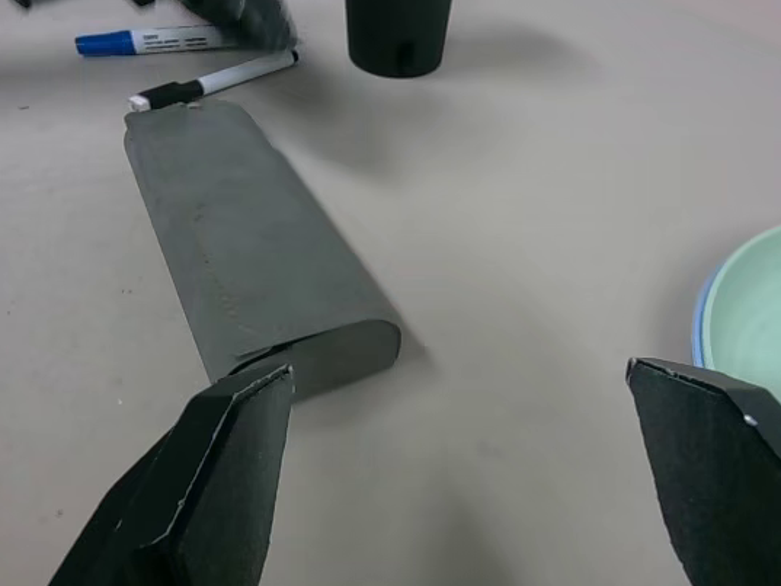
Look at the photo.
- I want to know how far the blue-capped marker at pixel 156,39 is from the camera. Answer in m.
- 0.342 m
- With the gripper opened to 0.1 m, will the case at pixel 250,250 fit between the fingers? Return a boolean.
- True
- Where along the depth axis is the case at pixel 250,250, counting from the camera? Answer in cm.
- 18.7 cm
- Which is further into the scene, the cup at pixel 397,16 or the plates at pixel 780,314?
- The cup
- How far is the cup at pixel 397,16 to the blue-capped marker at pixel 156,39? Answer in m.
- 0.148 m
